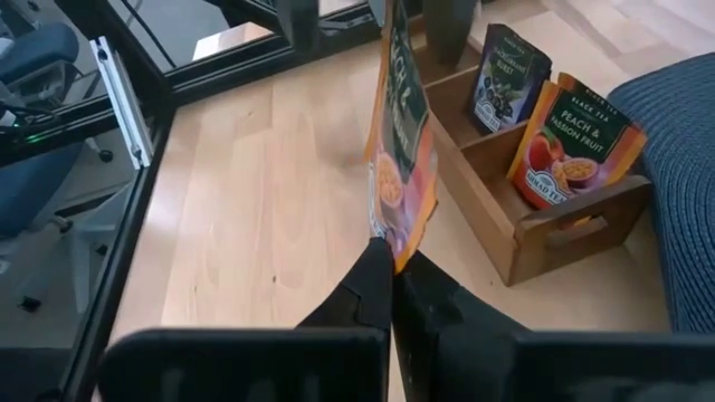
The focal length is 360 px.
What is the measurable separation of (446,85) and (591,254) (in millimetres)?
165

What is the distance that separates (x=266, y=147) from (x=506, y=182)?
0.24 m

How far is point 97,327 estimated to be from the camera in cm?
29.4

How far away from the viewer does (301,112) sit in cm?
40.9

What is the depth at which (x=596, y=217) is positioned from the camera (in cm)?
20.7

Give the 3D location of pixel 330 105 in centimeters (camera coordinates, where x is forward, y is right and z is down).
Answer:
(40.3, -3.0, -10.6)

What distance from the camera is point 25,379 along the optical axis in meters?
0.29

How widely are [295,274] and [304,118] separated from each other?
19.0 cm

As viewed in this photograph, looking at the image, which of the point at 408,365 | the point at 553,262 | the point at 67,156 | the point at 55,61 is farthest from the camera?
the point at 55,61

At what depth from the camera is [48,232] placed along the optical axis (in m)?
1.61

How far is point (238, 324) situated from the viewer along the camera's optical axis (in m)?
0.27

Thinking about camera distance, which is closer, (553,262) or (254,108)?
(553,262)

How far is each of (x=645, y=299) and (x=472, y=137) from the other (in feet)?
0.53

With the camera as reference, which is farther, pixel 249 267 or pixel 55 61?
pixel 55 61

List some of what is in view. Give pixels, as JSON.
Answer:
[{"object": "wooden box", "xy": [525, 212]}]

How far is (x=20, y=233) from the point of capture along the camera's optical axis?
43.63 inches

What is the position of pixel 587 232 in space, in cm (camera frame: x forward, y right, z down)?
(20.4, 13.1, 1.8)

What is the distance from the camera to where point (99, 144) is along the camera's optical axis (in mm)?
2057
